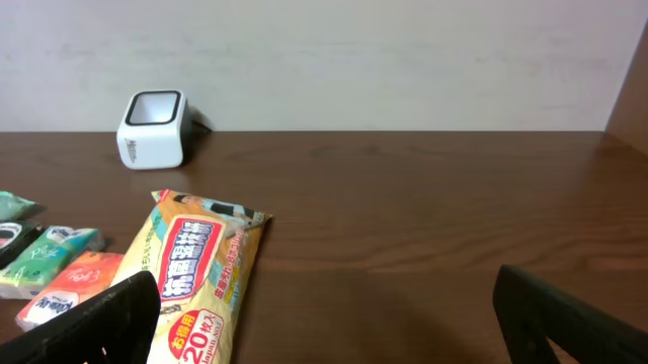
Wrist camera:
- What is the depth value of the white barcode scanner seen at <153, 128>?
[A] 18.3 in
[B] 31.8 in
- [A]
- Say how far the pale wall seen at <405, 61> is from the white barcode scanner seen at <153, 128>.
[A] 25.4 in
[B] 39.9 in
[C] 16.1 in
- [C]
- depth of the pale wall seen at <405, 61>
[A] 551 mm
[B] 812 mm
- [A]
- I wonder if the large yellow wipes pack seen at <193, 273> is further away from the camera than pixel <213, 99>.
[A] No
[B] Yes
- [A]
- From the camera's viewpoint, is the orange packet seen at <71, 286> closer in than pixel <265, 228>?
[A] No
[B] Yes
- [B]
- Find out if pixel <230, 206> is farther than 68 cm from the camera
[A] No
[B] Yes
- [A]
